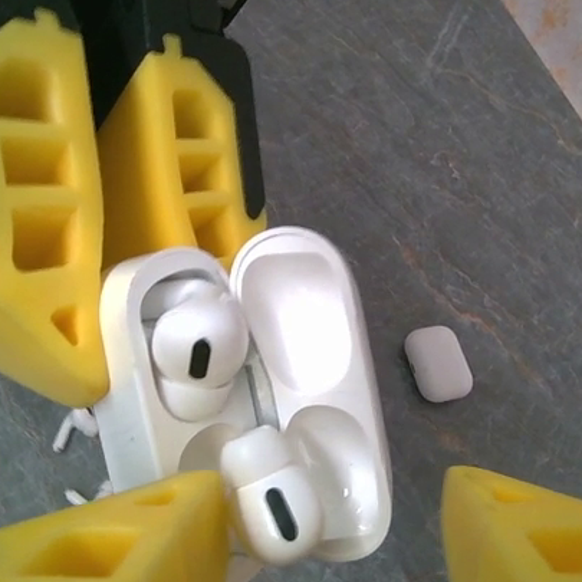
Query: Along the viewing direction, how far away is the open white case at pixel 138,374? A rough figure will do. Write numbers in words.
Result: nine centimetres
